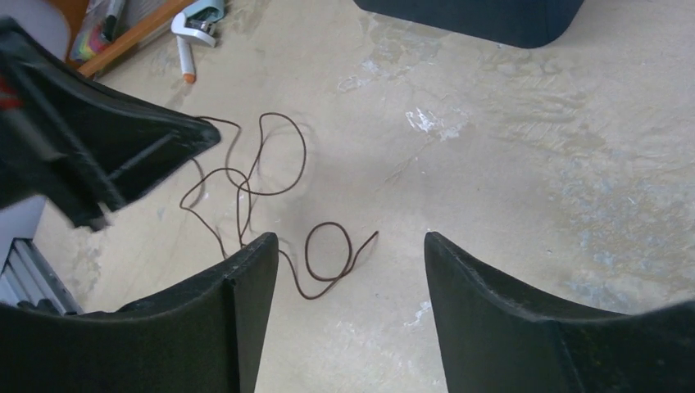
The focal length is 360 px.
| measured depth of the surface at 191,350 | 7 cm |
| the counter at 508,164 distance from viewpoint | 23 cm |
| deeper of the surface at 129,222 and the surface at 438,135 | the surface at 129,222 |
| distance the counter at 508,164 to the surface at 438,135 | 5 cm |
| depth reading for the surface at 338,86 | 31 cm |
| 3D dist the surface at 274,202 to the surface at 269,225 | 2 cm |
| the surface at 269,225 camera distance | 32 cm |
